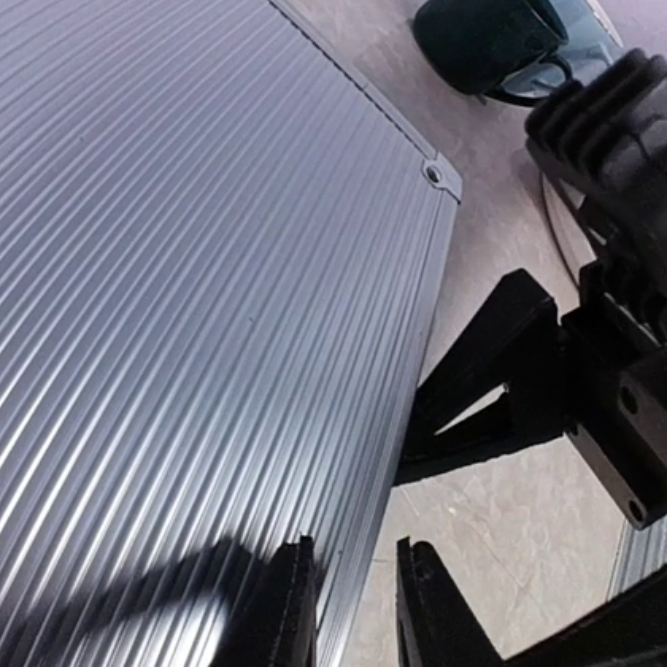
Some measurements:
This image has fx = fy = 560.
Horizontal and vertical move so the jaws point at the dark mug? Roughly is fine. Say it as you would aloud.

ten centimetres right and ten centimetres up

Give me the depth of the dark mug. Roughly is fine. Say it as you would aloud.

thirty-four centimetres

